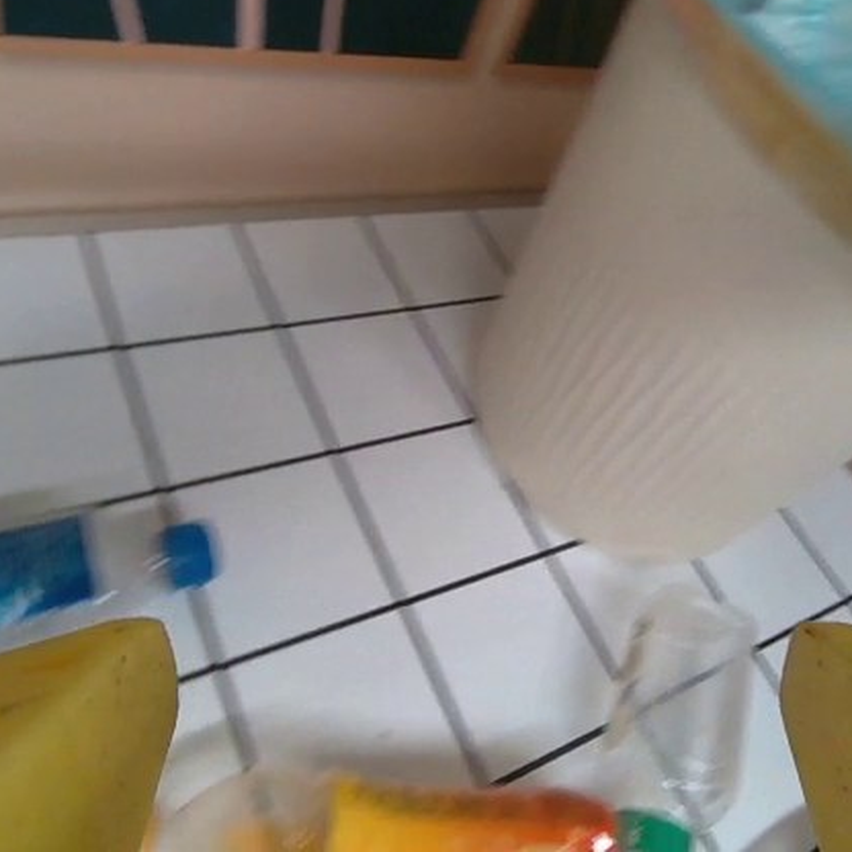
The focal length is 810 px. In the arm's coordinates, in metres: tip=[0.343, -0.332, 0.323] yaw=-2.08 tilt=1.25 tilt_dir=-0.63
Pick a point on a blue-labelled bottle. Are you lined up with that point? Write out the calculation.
Blue-labelled bottle: at (1, 576)
Going straight down, the gripper lands: below the picture
Gap right in the picture ≈ -0.106 m
Gap up in the picture ≈ 0.122 m
Picture right, in the arm's axes = (cos(yaw), sin(yaw)) = (cos(-2.08), sin(-2.08)) = (-0.487, -0.873)
Picture up, in the arm's axes = (-sin(yaw), cos(yaw)) = (0.873, -0.487)
Move = gap right × picture right + gap up × picture up = -0.106 × (-0.487, -0.873) + 0.122 × (0.873, -0.487) = (0.158, 0.033) m
Target = tip + move = (0.343, -0.332) + (0.158, 0.033) = (0.501, -0.299) m
Distance to move = √(0.158² + 0.033²) = 0.161 m
Lined up (within 0.02 m)? 0.161 ≥ 0.02, so no
